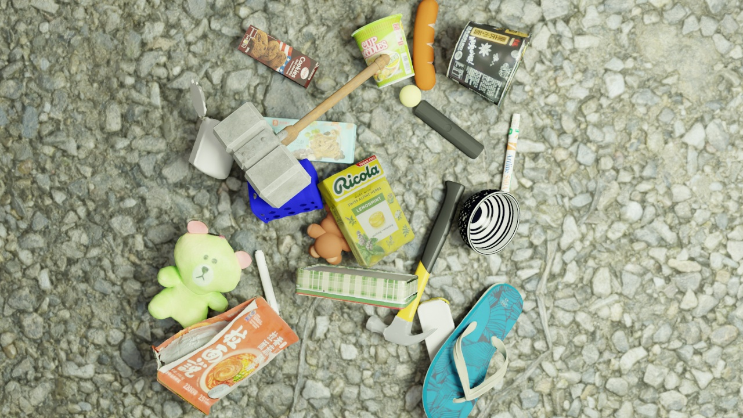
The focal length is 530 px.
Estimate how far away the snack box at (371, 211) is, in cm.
97.8
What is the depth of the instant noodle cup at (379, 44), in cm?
96.1
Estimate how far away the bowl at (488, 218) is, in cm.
97.6
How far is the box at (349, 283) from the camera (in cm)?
95.5
